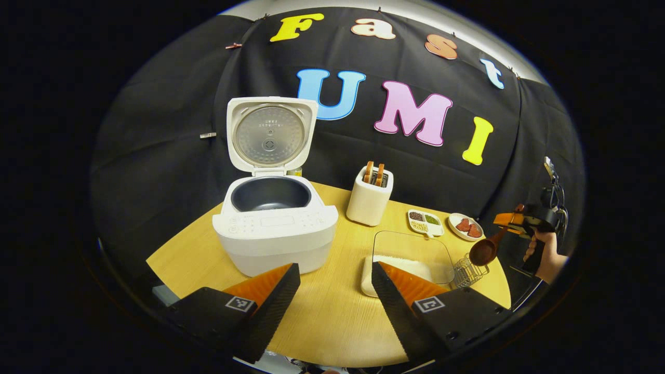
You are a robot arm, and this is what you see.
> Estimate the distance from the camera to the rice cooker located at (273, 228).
The rice cooker located at (273, 228) sits about 23.6 cm away.
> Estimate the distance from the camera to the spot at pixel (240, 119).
The spot at pixel (240, 119) sits about 33.9 cm away.
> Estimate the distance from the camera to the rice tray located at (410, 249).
The rice tray located at (410, 249) sits about 46.9 cm away.
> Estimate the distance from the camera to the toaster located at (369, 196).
The toaster located at (369, 196) sits about 50.8 cm away.
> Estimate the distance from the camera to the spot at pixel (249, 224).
The spot at pixel (249, 224) sits about 23.4 cm away.
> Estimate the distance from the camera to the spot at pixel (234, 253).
The spot at pixel (234, 253) sits about 22.5 cm away.
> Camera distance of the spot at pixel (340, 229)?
Close to 53.1 cm.
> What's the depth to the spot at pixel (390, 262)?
Depth: 39.1 cm.
